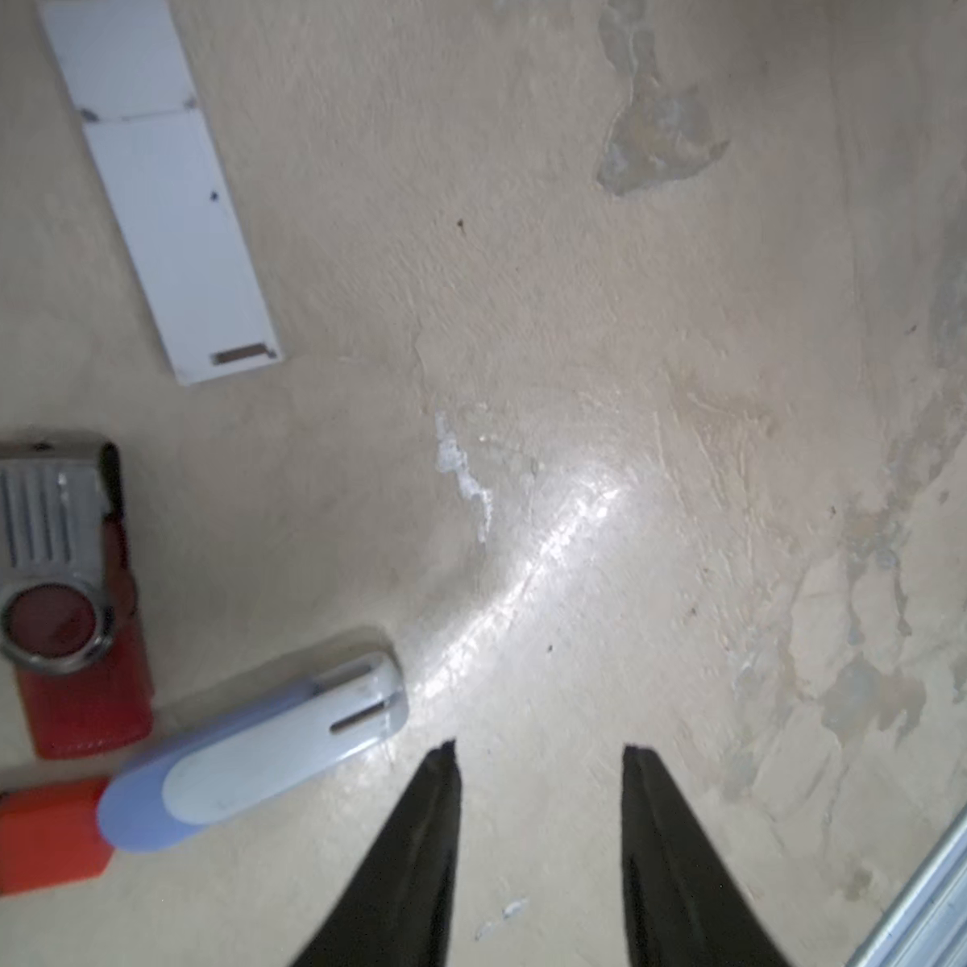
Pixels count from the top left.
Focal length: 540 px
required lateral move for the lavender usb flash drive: Left.
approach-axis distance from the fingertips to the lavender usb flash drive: 1.2 cm.
